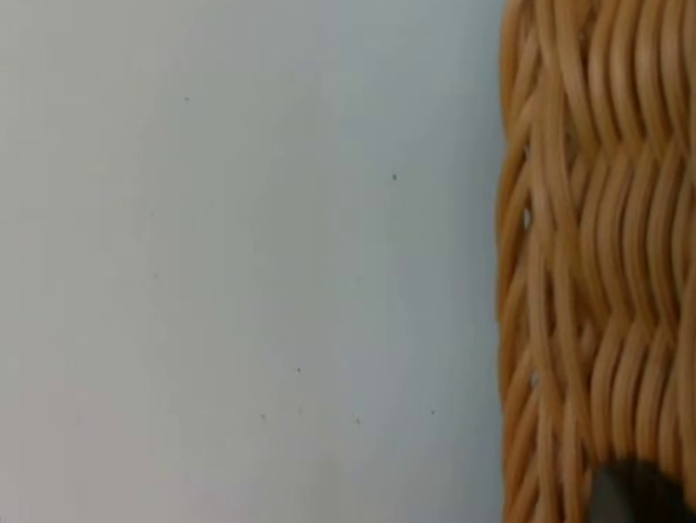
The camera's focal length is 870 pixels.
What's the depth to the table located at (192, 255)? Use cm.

Approximately 23.2 cm

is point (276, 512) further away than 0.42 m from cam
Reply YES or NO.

NO

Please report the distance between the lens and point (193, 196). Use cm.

Approximately 23.2 cm

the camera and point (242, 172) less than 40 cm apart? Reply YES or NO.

YES

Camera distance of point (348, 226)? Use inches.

Approximately 10.2 in

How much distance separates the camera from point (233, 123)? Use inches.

Approximately 9.4 in

